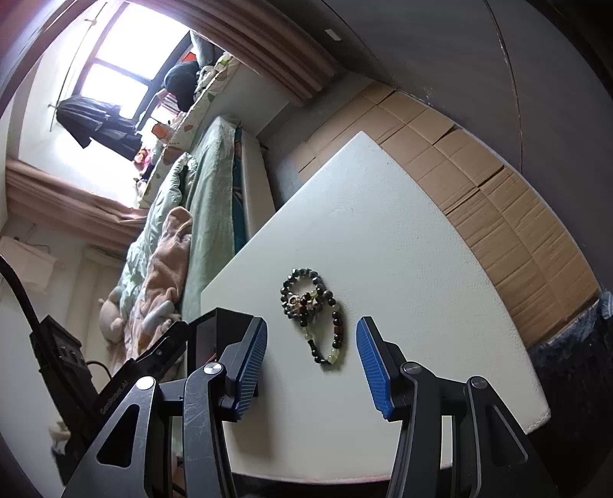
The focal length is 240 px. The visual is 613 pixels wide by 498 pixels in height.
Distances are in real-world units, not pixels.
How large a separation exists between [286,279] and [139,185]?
7.857ft

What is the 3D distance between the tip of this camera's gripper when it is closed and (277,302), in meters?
0.17

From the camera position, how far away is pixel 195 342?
32.8 cm

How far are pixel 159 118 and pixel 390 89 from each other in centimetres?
223.0

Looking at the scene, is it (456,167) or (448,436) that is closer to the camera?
(448,436)

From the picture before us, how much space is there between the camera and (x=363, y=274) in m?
0.22

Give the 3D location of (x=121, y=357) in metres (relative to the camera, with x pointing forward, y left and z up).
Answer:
(1.168, 1.329, -0.663)

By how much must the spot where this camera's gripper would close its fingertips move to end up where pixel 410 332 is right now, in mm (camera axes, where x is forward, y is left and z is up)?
(39, -77, -17)

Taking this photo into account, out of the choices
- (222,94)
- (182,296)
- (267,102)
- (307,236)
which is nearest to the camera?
(307,236)

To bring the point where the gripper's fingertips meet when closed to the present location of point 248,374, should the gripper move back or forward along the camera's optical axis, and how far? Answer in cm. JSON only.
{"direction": "back", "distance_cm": 4.8}

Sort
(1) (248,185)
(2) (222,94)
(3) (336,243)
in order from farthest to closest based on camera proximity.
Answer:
(2) (222,94) > (1) (248,185) > (3) (336,243)

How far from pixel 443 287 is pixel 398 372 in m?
0.11

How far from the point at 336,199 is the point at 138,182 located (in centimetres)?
245.6

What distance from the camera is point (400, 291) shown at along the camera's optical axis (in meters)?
0.19

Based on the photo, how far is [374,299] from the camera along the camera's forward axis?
0.20 m

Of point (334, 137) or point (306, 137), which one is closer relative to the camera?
point (334, 137)

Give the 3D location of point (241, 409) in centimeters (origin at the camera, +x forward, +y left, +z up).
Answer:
(6.7, 2.3, -5.0)

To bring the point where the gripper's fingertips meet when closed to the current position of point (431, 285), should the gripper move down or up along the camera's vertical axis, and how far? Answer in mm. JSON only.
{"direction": "up", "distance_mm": 20}

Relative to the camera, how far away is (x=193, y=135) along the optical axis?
4.588 ft

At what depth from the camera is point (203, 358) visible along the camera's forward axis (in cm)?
32.5

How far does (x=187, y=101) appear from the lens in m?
1.33

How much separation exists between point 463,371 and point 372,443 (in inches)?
3.82

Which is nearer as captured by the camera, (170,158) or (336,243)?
(336,243)

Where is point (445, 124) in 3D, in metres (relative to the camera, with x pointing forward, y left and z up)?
(0.648, -0.493, 0.508)

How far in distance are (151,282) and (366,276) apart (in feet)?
2.08

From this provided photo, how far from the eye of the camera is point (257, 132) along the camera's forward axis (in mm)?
1562

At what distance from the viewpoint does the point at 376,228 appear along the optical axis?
0.725 ft
